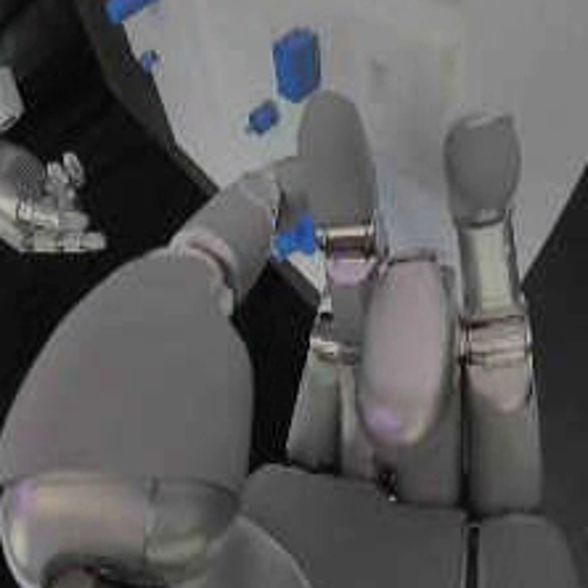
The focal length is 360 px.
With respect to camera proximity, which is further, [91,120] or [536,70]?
[91,120]

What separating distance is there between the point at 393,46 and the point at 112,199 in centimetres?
108.8

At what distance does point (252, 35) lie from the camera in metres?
0.199

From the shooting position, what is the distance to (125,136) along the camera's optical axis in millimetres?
1149

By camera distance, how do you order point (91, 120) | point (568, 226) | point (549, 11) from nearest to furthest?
point (549, 11) → point (568, 226) → point (91, 120)

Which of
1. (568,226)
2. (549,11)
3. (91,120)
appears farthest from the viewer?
(91,120)

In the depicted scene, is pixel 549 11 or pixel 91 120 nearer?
pixel 549 11

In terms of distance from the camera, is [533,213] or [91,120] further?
[91,120]

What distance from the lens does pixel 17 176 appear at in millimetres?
299

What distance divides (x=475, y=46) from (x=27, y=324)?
1.129 metres

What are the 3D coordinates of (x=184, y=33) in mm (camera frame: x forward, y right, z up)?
(258, -90, 172)

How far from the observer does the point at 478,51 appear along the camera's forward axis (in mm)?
111

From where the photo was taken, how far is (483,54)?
110mm

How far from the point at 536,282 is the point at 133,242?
0.977 m

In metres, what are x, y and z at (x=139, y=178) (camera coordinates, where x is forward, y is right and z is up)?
(1.056, -0.490, 0.290)

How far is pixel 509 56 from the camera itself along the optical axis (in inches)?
4.08

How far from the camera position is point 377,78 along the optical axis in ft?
0.495

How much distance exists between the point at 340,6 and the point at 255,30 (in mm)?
74

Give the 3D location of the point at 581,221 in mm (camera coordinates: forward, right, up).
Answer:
(116, 114, 21)

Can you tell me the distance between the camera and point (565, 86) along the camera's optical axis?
0.092m

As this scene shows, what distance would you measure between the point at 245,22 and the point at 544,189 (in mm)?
181

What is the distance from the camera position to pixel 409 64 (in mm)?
134
